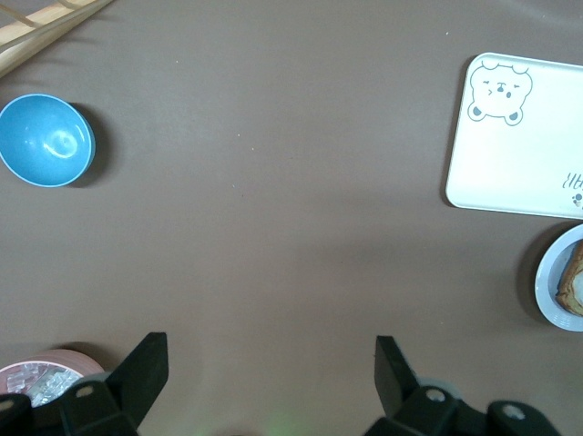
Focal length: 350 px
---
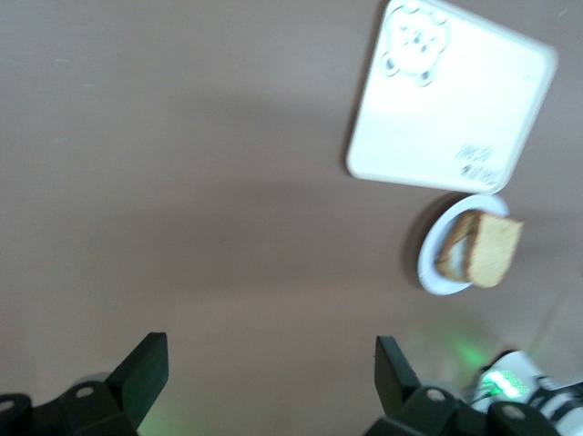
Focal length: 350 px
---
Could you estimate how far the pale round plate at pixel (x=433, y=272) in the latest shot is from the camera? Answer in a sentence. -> The depth is 707 mm.
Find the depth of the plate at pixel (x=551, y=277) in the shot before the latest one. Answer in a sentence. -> Its depth is about 671 mm.
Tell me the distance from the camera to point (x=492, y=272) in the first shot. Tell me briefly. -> Around 680 mm.
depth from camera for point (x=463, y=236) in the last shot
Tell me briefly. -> Looks like 676 mm.
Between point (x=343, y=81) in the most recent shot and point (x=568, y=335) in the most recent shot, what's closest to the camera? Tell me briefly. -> point (x=343, y=81) in the most recent shot
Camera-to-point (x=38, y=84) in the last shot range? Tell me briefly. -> 372 mm or so.
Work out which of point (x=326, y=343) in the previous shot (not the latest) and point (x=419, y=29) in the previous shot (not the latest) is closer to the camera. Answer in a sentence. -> Point (x=419, y=29) in the previous shot (not the latest) is nearer.
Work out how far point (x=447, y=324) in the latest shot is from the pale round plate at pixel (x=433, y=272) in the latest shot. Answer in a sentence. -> My estimate is 208 mm.
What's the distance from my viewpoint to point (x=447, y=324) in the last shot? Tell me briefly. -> Estimated at 834 mm.
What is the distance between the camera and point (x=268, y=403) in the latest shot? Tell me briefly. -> Roughly 701 mm from the viewpoint.
